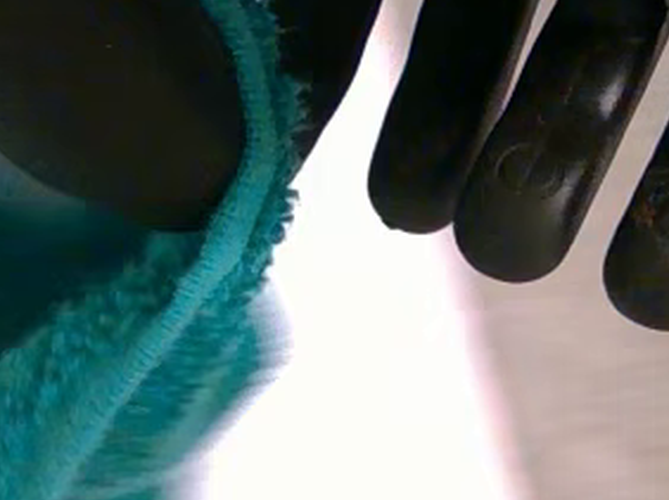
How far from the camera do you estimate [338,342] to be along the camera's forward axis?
1.757 ft

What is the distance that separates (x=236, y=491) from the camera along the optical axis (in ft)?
1.325

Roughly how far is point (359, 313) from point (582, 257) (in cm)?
15.9

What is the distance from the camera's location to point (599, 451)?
2.007ft

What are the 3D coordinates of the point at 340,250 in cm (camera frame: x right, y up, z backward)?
(0.4, 0.0, -57.6)

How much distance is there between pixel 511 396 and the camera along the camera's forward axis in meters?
0.638

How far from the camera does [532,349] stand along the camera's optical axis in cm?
63.1

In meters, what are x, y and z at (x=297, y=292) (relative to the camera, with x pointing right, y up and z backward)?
(-0.019, -0.023, -0.508)

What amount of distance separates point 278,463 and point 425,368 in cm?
23.0

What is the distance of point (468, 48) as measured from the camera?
0.436 feet

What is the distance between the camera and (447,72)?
0.437 ft

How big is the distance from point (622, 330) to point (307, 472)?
25.5cm

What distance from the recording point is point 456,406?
65.5 centimetres

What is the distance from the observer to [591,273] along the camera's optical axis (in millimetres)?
614

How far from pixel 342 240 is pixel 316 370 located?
0.109 metres

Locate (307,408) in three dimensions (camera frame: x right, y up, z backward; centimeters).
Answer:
(-1.4, -8.2, -48.1)
